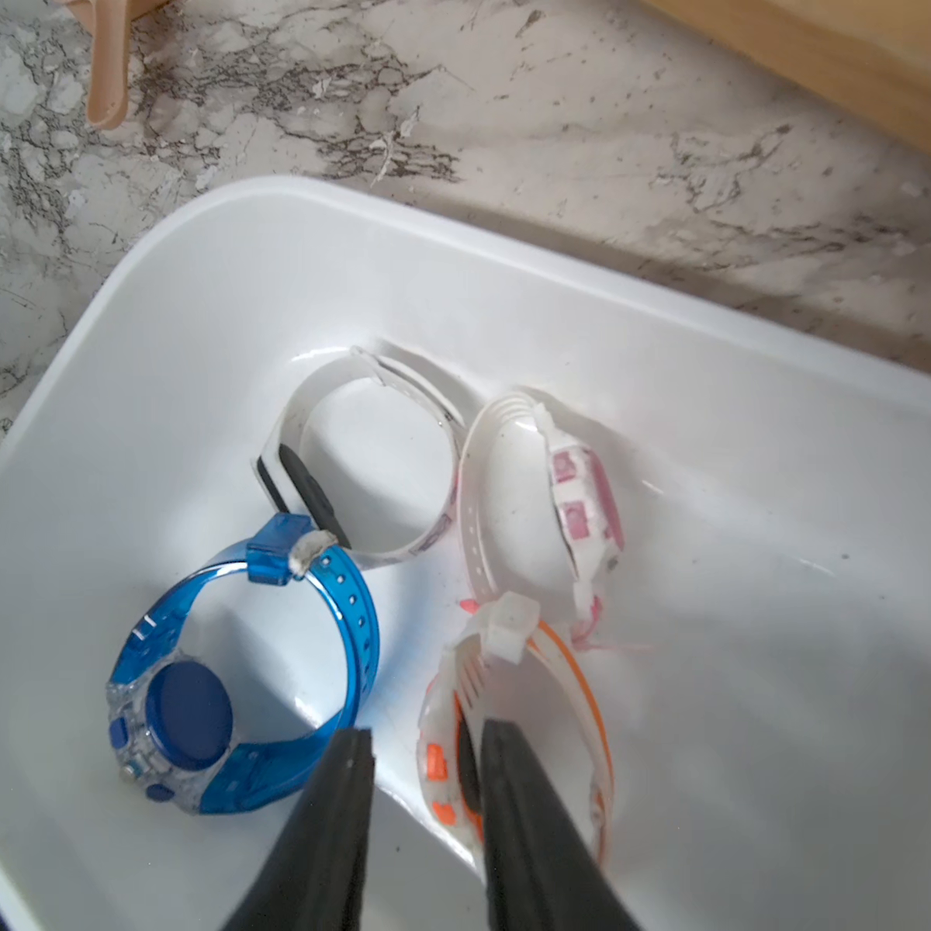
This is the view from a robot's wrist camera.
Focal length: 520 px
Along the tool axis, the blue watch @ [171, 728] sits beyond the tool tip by 3.3 centimeters.
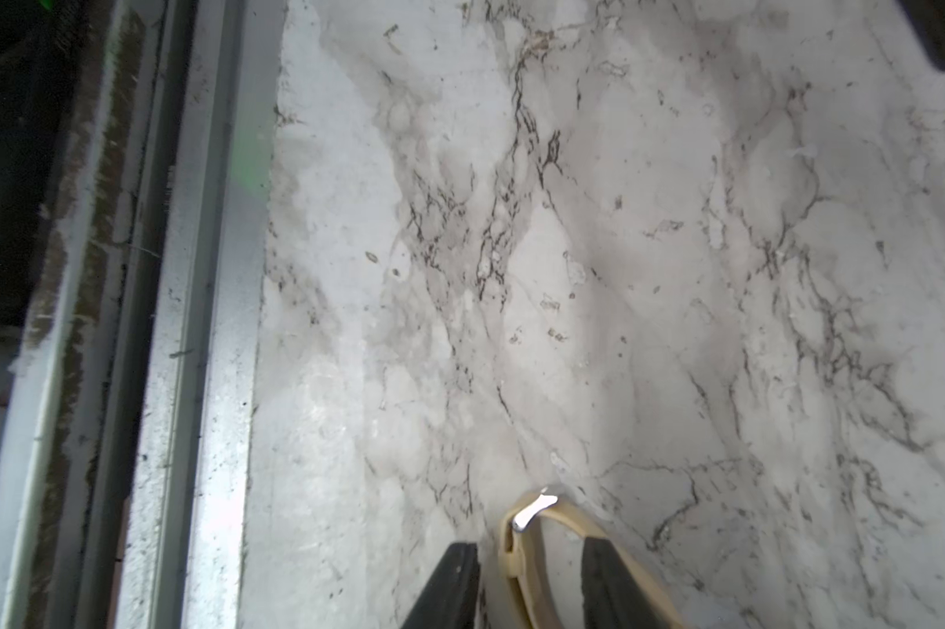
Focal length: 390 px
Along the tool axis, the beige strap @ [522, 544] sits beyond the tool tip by 1.4 centimeters.
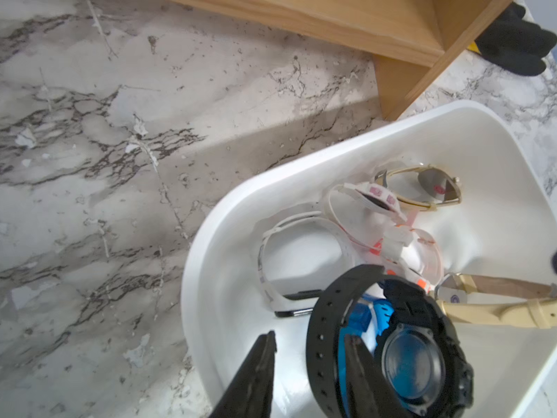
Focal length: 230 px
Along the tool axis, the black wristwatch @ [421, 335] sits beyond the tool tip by 2.0 centimeters.
